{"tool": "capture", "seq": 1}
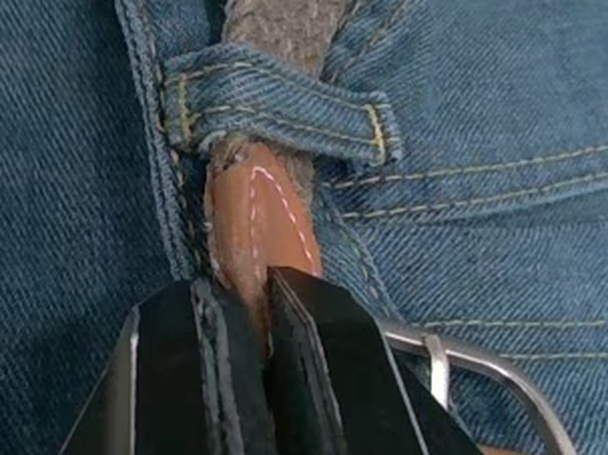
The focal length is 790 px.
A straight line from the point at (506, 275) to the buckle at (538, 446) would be 2.9 cm long.
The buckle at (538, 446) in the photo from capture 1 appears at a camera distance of 11.7 cm.
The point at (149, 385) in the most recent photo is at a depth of 6.7 cm.
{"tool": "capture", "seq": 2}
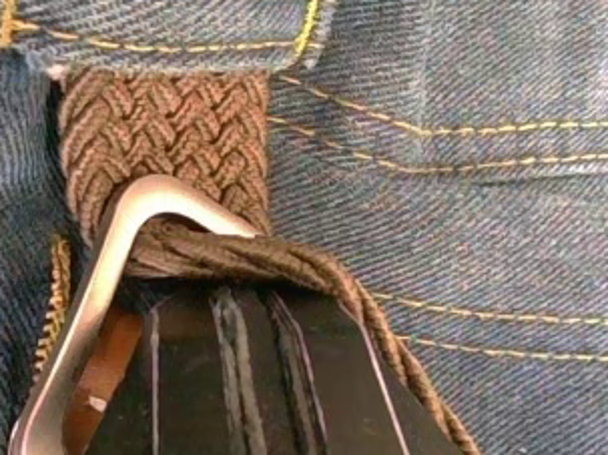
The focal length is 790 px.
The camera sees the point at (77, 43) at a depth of 8.4 cm.
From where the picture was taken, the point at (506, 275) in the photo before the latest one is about 13.4 cm away.
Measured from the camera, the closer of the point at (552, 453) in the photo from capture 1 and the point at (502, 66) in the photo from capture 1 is the point at (552, 453) in the photo from capture 1.
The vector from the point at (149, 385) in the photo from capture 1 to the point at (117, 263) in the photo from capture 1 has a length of 4.2 cm.
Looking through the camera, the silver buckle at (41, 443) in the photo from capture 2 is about 7.6 cm away.
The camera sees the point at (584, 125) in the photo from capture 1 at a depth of 16.1 cm.
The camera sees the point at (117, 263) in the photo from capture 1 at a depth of 10.6 cm.
